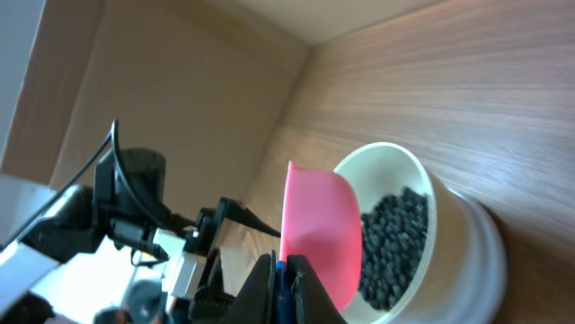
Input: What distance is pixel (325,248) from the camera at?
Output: Around 11.0 centimeters.
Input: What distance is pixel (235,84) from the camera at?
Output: Around 92.6 centimeters.
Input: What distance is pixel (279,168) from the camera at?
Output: Around 82.0 centimeters.
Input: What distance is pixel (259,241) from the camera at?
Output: Around 75.9 centimeters.
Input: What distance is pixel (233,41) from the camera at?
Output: Around 88.8 centimeters.
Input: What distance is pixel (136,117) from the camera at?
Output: Around 87.8 centimeters.
